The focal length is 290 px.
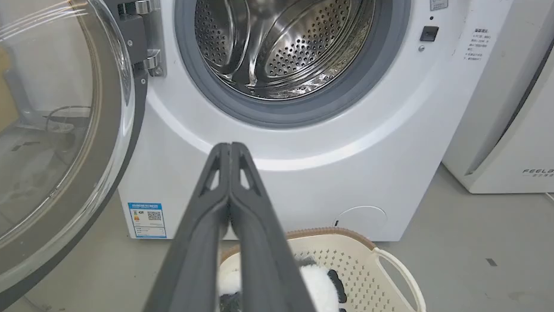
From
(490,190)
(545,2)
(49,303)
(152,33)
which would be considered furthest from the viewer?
(490,190)

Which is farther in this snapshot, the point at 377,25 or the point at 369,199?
the point at 369,199

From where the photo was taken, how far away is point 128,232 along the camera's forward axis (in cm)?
60.4

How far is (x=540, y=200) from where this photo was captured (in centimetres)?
91.8

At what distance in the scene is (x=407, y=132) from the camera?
0.522 meters

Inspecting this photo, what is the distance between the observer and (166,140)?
0.472 metres

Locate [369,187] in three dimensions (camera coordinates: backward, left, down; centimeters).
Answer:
(-58.8, -17.3, 5.8)

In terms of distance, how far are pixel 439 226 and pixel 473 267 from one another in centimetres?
11.7

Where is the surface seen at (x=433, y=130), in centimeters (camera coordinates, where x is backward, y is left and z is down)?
(-52.7, -26.2, -4.4)

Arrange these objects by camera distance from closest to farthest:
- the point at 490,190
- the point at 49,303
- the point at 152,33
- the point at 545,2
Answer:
the point at 152,33 → the point at 49,303 → the point at 545,2 → the point at 490,190

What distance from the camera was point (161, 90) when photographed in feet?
1.437

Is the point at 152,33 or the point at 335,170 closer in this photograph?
the point at 152,33

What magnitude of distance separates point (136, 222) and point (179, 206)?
0.107 meters

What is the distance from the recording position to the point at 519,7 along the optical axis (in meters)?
0.691

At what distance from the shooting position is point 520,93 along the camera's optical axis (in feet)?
2.427

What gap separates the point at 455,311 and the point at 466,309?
0.079 feet

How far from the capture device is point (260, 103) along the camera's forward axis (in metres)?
0.505

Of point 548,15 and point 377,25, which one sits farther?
point 548,15

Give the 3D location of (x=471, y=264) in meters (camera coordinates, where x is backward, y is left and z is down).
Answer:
(-0.717, -0.431, 0.242)

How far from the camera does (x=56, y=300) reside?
0.520 metres

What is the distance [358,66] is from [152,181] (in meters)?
0.413

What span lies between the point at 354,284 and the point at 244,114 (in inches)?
14.58

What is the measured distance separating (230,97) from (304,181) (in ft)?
0.691
